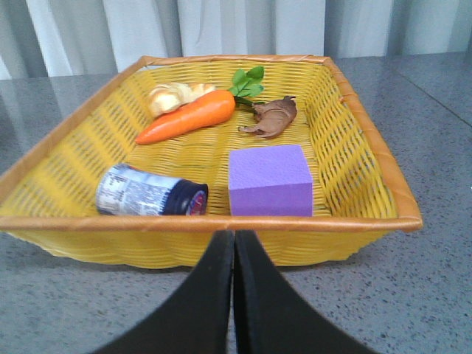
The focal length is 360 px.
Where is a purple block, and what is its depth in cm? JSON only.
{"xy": [271, 181], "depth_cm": 26.2}
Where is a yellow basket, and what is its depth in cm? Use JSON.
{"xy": [363, 197], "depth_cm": 27.7}
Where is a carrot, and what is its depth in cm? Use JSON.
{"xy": [214, 108], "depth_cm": 46.5}
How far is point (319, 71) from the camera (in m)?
0.525
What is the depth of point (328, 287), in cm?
27.0
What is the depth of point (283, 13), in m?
0.672
